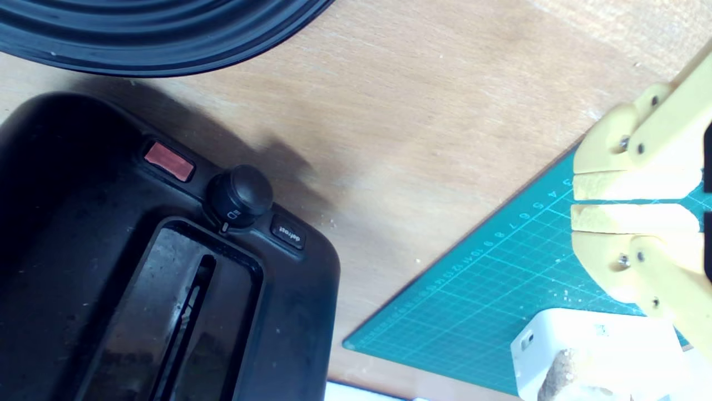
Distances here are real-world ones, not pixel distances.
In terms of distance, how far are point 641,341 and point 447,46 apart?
0.350 m

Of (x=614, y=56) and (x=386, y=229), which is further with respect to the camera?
(x=386, y=229)

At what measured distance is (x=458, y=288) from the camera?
0.410 m

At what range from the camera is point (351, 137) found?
0.941 ft

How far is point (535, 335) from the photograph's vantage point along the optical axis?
42.6 centimetres

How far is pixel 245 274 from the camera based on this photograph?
24.7 centimetres

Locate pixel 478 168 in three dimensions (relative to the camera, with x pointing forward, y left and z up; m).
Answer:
(0.294, -0.093, 0.028)

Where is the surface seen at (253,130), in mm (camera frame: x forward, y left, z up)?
(293, 63, 54)

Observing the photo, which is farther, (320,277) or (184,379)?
(320,277)

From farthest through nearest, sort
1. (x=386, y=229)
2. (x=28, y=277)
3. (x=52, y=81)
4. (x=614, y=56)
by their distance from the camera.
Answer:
(x=386, y=229) → (x=52, y=81) → (x=614, y=56) → (x=28, y=277)

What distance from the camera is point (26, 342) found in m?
0.164

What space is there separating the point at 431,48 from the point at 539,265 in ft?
0.741

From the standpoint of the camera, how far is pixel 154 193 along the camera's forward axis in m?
0.227

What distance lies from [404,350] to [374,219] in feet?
0.834

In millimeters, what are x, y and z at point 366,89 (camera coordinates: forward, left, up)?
(257, -14, 72)

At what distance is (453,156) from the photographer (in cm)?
28.8

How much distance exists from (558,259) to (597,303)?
0.087m

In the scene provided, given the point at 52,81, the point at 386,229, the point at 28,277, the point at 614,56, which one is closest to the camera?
the point at 28,277

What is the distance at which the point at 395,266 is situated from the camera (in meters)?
0.400

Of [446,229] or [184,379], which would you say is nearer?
[184,379]

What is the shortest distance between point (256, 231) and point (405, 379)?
1.474 ft

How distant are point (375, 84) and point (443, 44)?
0.147ft

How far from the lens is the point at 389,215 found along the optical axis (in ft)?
1.128
